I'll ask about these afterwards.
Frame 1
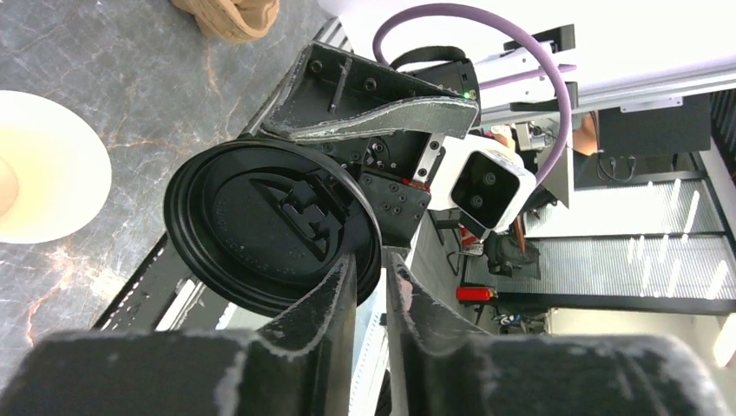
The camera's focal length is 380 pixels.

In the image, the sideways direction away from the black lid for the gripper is right.
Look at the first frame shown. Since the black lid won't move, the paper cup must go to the right in the image to meet it.
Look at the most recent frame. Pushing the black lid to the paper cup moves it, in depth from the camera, farther
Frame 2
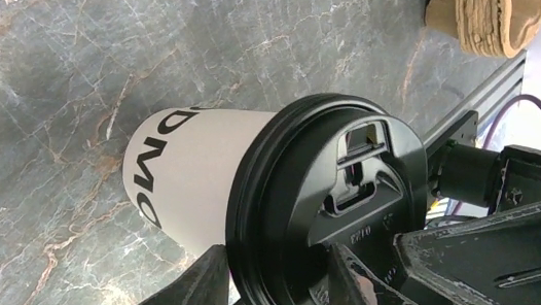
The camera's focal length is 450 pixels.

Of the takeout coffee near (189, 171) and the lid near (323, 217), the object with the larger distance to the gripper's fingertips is the takeout coffee.
